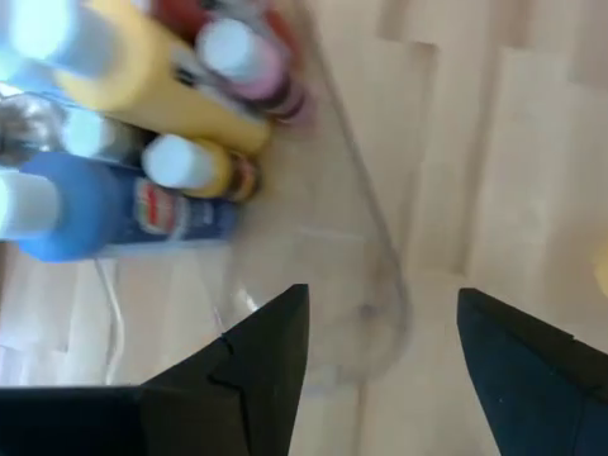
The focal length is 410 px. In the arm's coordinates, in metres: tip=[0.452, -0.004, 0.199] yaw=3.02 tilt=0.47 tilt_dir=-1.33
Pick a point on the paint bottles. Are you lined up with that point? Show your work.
Paint bottles: pixel (129, 141)
Where the gripper would land: (409, 281)
Offset right in the image ≈ -0.151 m
Offset up in the image ≈ 0.081 m
Image right, in the arm's axes = (cos(yaw), sin(yaw)) = (cos(3.02), sin(3.02)) = (-0.993, 0.121)
Image up, in the arm's axes = (-sin(yaw), cos(yaw)) = (-0.121, -0.993)
Move = offset right × image right + offset up × image up = -0.151 × (-0.993, 0.121) + 0.081 × (-0.121, -0.993) = (0.140, -0.099) m
New position = tip + move = (0.452, -0.004) + (0.140, -0.099) = (0.592, -0.103) m
Length of the move = √(0.140² + (-0.099)²) = 0.171 m
Lined up (within 0.02 m)? 0.171 ≥ 0.02, so no
